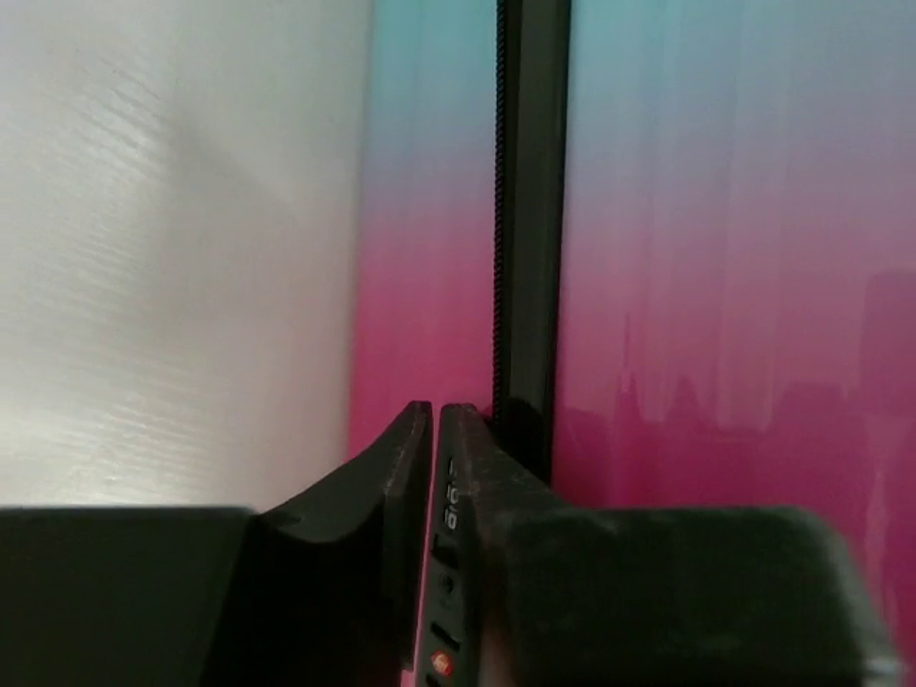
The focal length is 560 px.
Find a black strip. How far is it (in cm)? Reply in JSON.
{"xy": [533, 27], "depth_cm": 15.0}
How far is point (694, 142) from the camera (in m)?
0.132
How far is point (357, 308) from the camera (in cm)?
19.8
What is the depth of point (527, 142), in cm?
15.1
